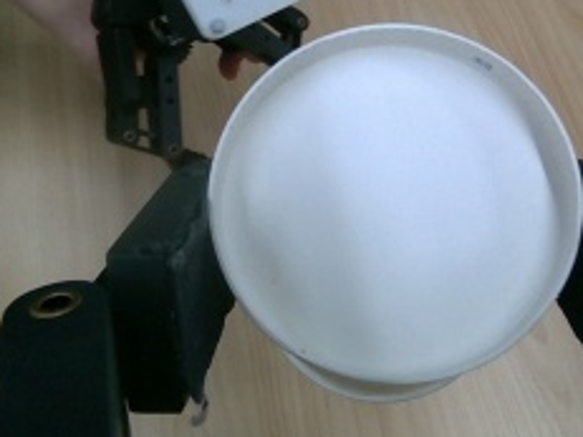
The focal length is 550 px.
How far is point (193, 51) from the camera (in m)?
0.41
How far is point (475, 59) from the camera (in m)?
0.08
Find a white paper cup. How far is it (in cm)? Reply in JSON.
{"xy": [394, 193], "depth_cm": 7.9}
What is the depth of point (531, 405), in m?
0.32
